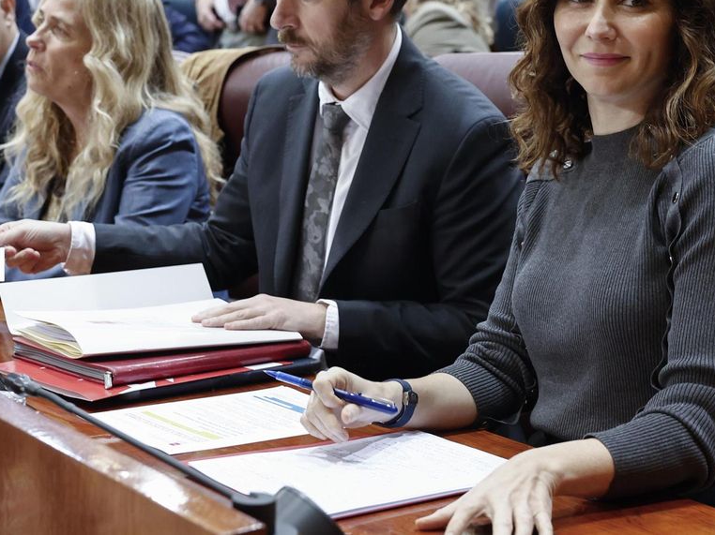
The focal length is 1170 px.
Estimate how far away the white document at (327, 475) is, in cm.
115.9
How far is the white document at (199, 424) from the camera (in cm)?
131.9
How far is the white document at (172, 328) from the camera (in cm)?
151.0
